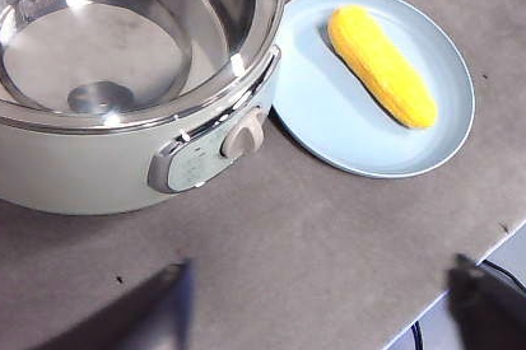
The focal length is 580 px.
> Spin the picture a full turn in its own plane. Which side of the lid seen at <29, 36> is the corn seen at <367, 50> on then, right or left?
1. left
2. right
2
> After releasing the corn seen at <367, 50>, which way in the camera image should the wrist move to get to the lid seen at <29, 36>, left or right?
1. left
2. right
1
